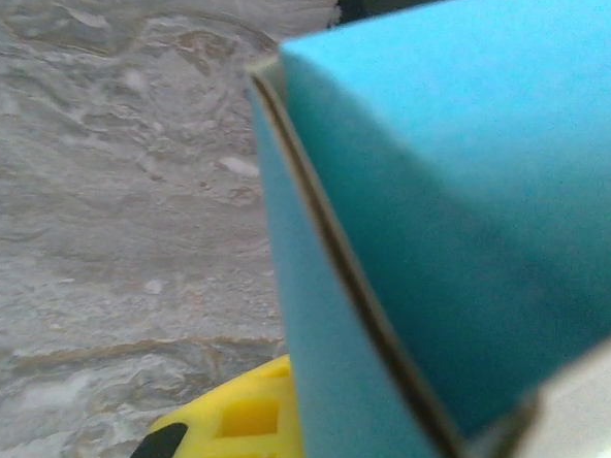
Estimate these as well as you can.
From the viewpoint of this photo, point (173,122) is 32.5 centimetres away.
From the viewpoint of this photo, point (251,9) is 38.9 centimetres away.
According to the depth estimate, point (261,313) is 29.0 centimetres from the camera.
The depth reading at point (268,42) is 38.0 centimetres.
